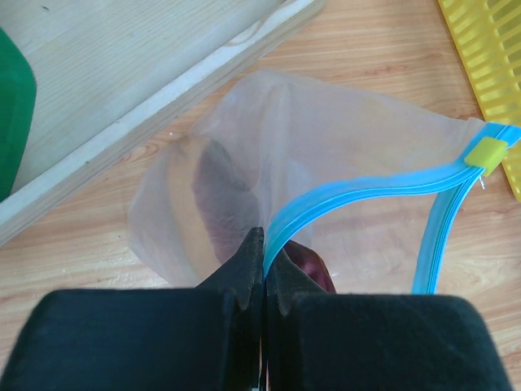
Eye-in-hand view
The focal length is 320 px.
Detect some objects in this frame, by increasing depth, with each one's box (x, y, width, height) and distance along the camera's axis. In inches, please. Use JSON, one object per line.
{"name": "green plastic object", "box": [0, 29, 37, 172], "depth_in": 12.2}
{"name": "yellow plastic basket", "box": [439, 0, 82, 202], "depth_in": 13.0}
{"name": "white wooden board", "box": [0, 0, 324, 244], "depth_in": 13.1}
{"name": "dark red object", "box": [192, 141, 143, 151], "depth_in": 13.8}

